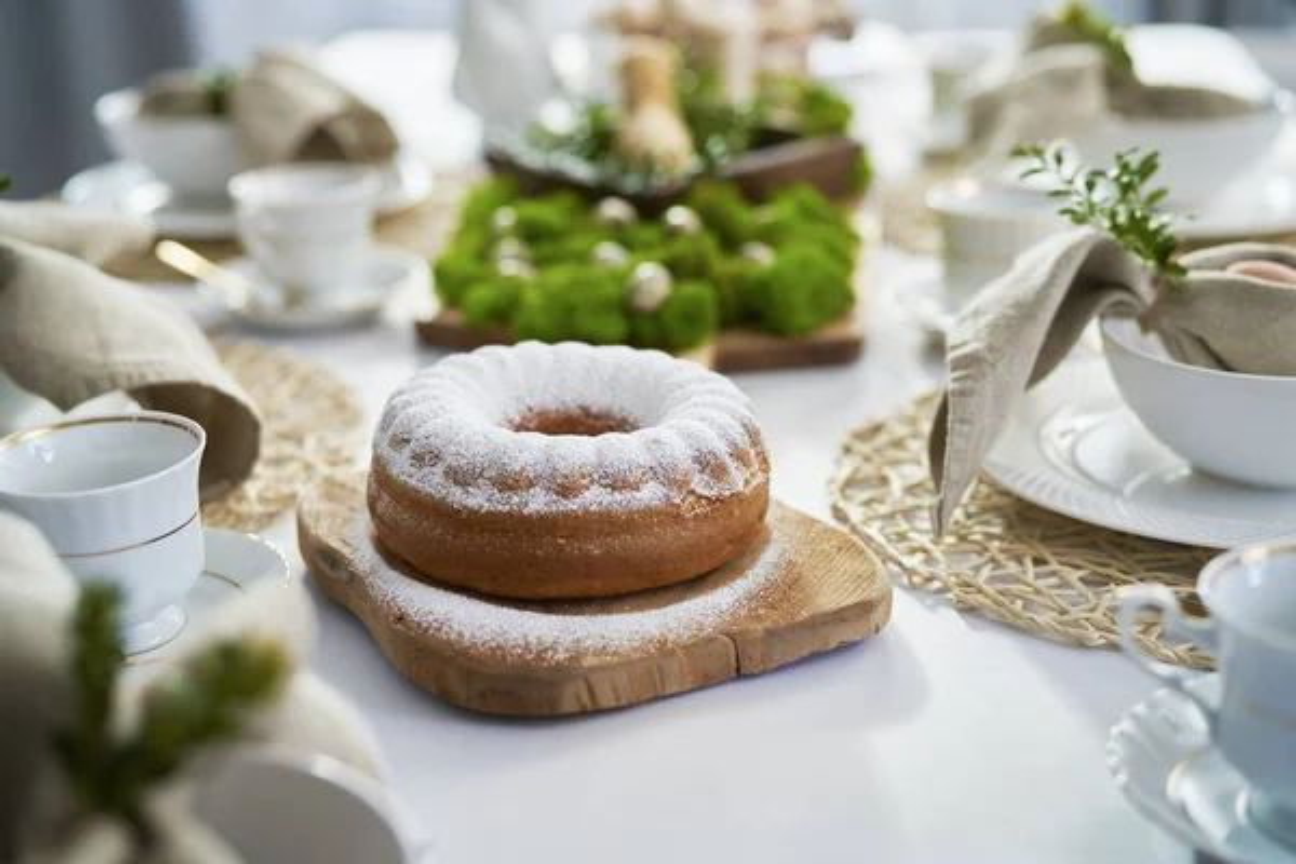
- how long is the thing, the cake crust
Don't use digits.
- eighteen centimetres
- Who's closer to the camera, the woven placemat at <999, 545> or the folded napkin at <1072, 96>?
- the woven placemat
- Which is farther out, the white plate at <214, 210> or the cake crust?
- the white plate
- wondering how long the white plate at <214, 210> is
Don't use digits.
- twenty-eight centimetres
